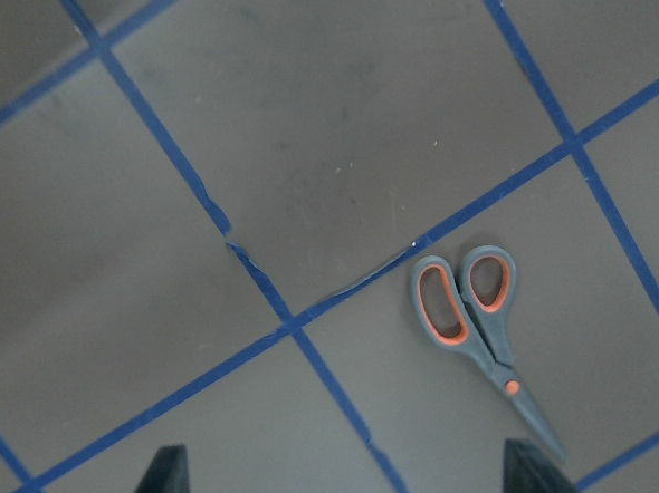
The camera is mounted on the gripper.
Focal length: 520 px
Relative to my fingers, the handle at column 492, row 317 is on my right.
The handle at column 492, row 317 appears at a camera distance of 380 millimeters.
